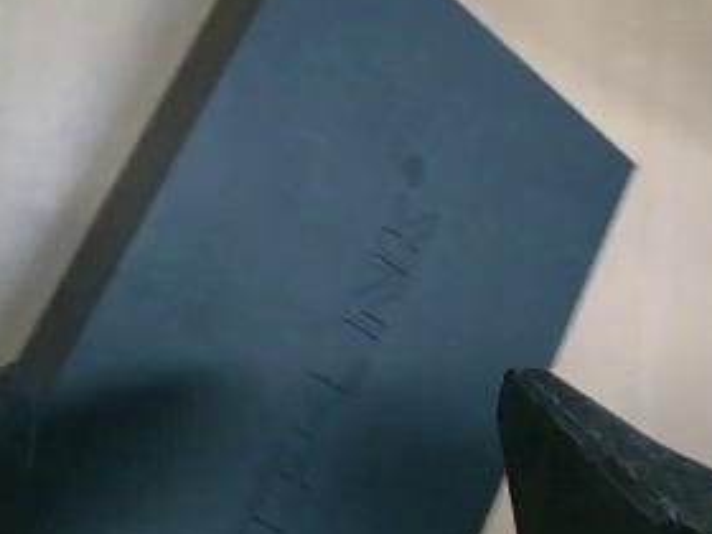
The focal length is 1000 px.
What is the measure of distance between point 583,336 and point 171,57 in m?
0.13

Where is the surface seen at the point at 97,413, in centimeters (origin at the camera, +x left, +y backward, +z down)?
(4.3, -16.3, 2.4)

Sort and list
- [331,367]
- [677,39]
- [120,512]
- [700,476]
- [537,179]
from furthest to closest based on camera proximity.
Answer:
[677,39] > [537,179] > [331,367] > [120,512] > [700,476]

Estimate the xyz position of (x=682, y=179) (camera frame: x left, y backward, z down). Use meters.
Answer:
(-0.090, -0.279, -0.024)

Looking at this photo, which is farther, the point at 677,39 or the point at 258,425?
the point at 677,39

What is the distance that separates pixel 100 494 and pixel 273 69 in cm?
8.0

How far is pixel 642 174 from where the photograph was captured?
26.9 centimetres

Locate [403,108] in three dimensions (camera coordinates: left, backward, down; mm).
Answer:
(-9, -196, -31)

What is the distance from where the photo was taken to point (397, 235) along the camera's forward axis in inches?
7.74

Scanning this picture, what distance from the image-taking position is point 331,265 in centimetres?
18.8

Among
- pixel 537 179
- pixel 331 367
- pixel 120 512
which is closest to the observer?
pixel 120 512

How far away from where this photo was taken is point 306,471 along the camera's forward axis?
0.19 m

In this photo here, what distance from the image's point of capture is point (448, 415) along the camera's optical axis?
0.20m

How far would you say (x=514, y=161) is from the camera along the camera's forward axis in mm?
213

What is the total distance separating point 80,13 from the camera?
0.18m

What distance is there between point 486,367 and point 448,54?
6.5 centimetres

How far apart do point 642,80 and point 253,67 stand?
0.13 meters

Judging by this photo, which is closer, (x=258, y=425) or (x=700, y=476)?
(x=700, y=476)

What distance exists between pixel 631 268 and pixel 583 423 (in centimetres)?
15.8

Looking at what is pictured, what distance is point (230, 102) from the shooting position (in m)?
0.17

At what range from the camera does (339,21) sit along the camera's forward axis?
0.19 meters

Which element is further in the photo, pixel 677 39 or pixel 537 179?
pixel 677 39

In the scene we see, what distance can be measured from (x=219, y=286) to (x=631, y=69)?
14.4 centimetres
